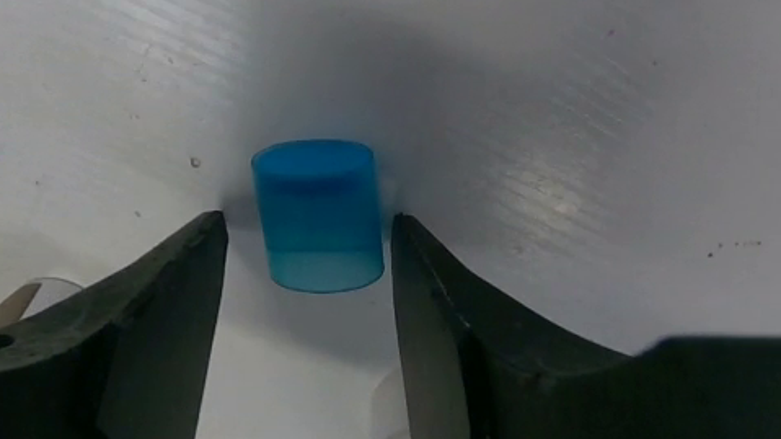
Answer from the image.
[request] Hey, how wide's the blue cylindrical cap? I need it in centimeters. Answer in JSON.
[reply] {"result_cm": 2.6}
